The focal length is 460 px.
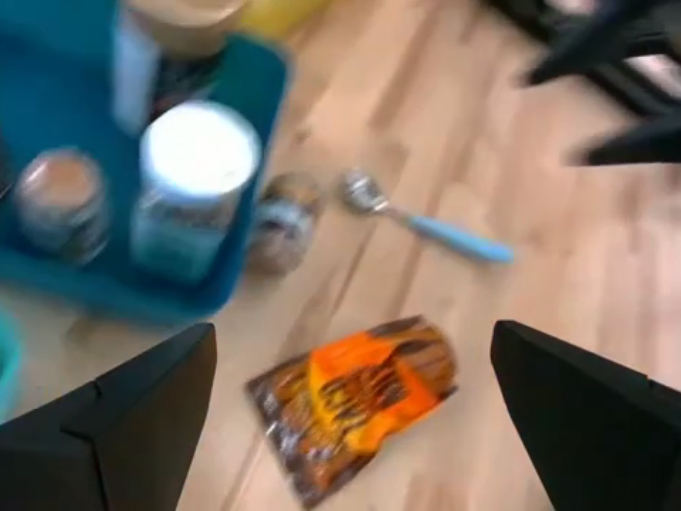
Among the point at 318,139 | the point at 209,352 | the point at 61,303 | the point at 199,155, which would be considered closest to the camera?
the point at 209,352

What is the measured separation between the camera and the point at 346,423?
272mm

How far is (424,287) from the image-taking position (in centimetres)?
35.0

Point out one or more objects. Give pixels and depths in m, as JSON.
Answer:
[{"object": "packet", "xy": [352, 402], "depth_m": 0.274}]

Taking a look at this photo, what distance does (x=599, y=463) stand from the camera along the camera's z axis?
7.4cm

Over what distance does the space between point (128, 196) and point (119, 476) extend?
0.249 m

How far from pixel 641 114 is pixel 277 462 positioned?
603mm

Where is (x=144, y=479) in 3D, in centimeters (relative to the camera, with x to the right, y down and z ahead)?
(-3.1, 3.5, 7.0)

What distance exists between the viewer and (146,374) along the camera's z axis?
2.96 inches

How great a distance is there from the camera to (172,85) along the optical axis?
250 millimetres

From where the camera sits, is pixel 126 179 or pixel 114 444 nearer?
pixel 114 444

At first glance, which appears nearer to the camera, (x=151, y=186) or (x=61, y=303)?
(x=151, y=186)

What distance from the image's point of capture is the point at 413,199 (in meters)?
0.381

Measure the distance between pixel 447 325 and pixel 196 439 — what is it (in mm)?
275

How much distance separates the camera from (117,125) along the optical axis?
295mm

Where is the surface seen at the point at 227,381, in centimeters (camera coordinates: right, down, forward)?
(-6.6, 7.3, 26.2)

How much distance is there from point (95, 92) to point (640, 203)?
0.546 m

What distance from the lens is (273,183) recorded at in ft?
0.947
